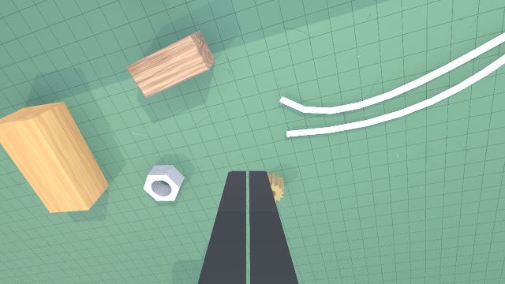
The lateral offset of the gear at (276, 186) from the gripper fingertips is 3.2 centimeters right.
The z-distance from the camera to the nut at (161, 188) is 33.7 centimeters.
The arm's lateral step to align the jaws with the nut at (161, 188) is 10.7 centimeters left.
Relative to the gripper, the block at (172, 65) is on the left.
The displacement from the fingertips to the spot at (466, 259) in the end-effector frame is 29.3 centimeters right, 25.8 centimeters down and 15.7 centimeters forward.
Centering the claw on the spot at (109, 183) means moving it 17.8 centimeters left and 15.7 centimeters down.
